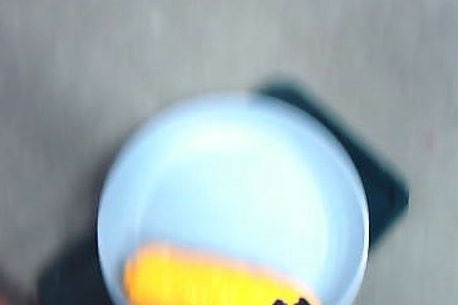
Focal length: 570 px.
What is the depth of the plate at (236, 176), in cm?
43.0
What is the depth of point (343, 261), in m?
0.444
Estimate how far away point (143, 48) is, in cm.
51.8
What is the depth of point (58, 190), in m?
0.453
